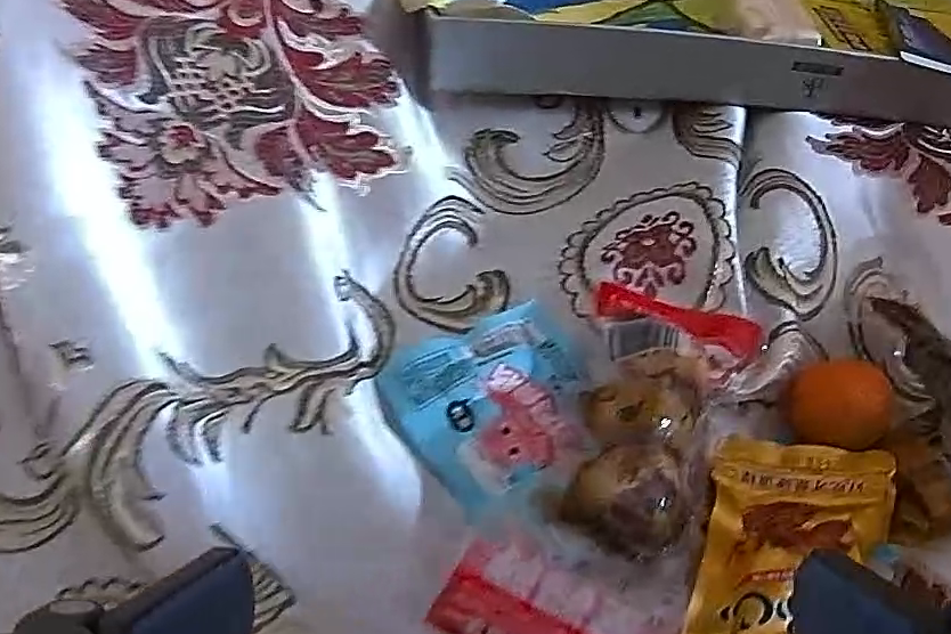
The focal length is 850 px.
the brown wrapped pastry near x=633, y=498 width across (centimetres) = 3
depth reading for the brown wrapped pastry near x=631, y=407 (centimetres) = 25
